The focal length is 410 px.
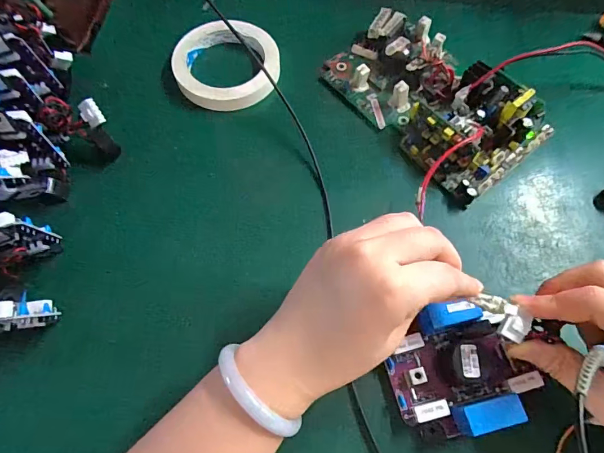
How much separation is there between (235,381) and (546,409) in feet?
0.717

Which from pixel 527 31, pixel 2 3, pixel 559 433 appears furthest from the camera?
pixel 527 31

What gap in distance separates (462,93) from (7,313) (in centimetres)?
39.1

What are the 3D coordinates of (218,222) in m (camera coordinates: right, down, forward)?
(-0.091, -0.004, 0.443)

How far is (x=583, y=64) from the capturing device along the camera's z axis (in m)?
0.401

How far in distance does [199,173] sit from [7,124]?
165mm

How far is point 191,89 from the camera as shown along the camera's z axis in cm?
38.2

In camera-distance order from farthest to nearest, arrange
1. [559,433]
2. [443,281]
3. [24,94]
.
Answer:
[24,94], [559,433], [443,281]

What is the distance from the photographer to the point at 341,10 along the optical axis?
0.485 m

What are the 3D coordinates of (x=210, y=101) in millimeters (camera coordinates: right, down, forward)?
(-88, -119, 389)

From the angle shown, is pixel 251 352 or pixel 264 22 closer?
pixel 251 352

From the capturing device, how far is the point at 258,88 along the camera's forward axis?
1.270 ft

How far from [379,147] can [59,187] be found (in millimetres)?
283

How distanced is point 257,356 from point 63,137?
0.863 ft

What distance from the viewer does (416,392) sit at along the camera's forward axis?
28.0 cm

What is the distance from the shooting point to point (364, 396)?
11.20 inches

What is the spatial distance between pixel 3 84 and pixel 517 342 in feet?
1.321

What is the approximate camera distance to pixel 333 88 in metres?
0.400

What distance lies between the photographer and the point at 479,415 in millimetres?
250

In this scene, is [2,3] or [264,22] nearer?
[2,3]

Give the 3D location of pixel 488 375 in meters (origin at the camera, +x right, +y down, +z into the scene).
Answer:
(0.130, 0.104, 0.283)

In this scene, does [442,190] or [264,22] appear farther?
[264,22]

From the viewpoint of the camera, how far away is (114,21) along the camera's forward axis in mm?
451
